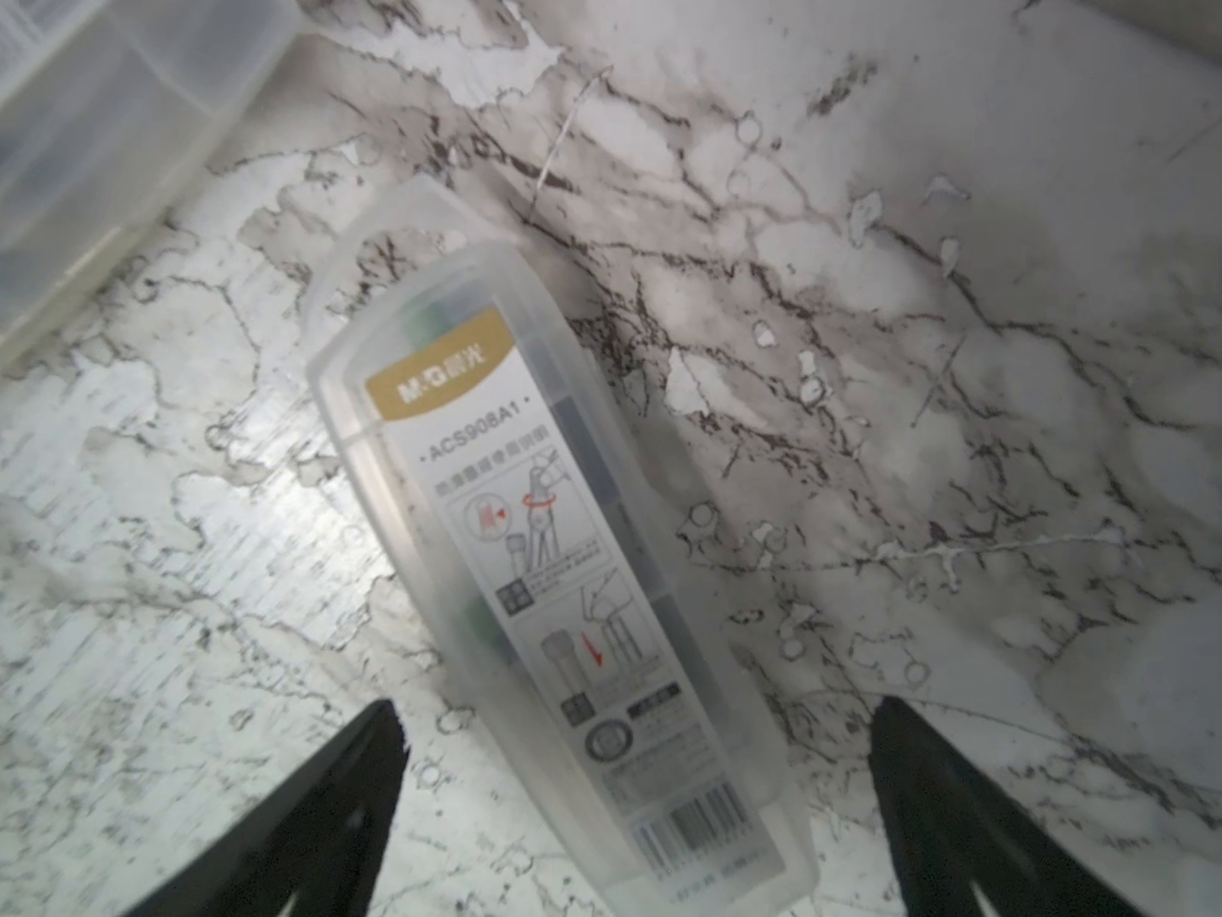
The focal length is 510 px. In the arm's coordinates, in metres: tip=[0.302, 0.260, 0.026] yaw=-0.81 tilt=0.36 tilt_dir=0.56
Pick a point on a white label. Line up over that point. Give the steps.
White label: pixel (483, 450)
Where the gripper would land: (639, 737)
Offset right in the picture ≈ -0.027 m
Offset up in the picture ≈ 0.050 m
Picture right, in the arm's axes = (cos(yaw), sin(yaw)) = (cos(-0.81), sin(-0.81)) = (0.689, -0.724)
Picture up, in the arm's axes = (-sin(yaw), cos(yaw)) = (0.724, 0.689)
Move = offset right * picture right + offset up * picture up = -0.027 * (0.689, -0.724) + 0.050 * (0.724, 0.689) = (0.018, 0.054) m
Goal = tip + move = (0.302, 0.260) + (0.018, 0.054) = (0.320, 0.314) m
Length of the move = sqrt(0.018^2 + 0.054^2) = 0.057 m
Lined up already (within 0.02 m)? 0.057 >= 0.02, so no
